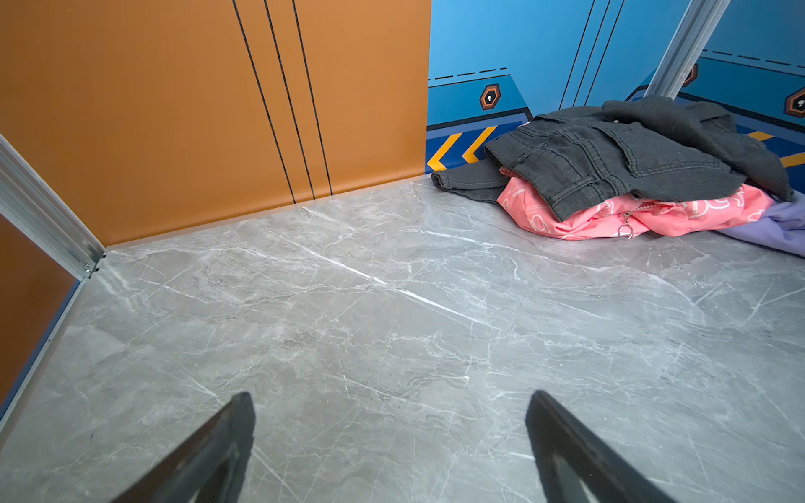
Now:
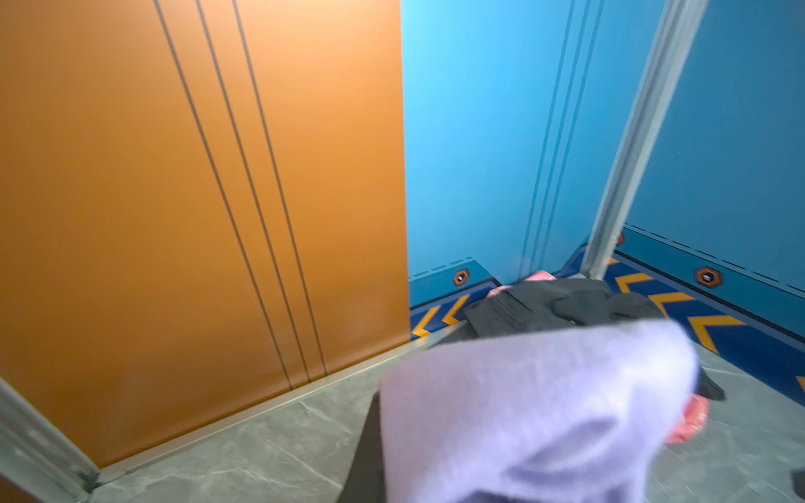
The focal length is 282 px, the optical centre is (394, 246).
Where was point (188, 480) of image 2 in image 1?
[189, 253]
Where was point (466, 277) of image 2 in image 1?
[495, 99]
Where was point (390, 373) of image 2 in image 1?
moved
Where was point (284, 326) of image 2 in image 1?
[283, 112]
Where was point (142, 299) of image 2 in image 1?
[108, 18]
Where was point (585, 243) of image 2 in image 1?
[644, 84]
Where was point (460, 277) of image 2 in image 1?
[490, 97]
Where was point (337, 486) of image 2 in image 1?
[338, 264]
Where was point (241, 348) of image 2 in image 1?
[235, 131]
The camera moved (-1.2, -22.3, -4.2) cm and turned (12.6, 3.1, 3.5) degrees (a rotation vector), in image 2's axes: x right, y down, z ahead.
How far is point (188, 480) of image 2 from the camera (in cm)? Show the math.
Same point in image 1: (189, 253)
Lens distortion: small, but non-square pixels can throw off triangulation
Estimated depth ≈ 44.3 cm
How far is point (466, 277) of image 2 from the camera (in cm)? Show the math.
Same point in image 1: (495, 99)
Lens distortion: small, but non-square pixels can throw off triangulation
Estimated depth ≈ 65.7 cm
